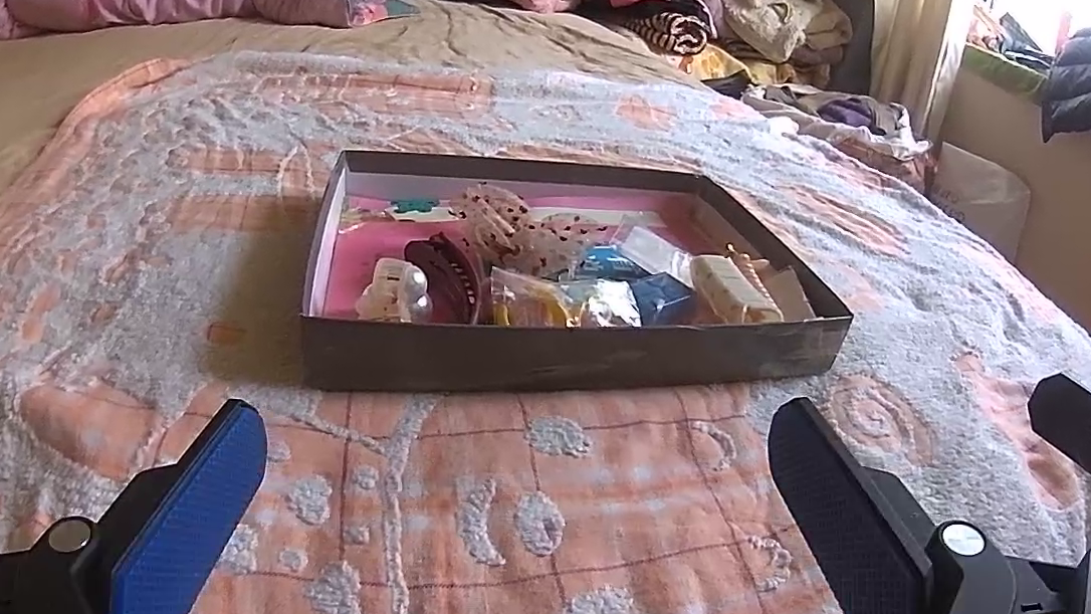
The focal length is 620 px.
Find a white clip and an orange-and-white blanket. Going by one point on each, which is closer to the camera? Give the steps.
White clip: at (400, 292), depth ≈ 29.3 cm
Orange-and-white blanket: at (515, 554), depth ≈ 21.1 cm
Depths: 21.1 < 29.3
Closer: orange-and-white blanket
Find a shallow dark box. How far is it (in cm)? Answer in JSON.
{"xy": [566, 368], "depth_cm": 28.9}
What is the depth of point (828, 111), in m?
1.479
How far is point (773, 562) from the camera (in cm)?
21.5
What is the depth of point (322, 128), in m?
0.599
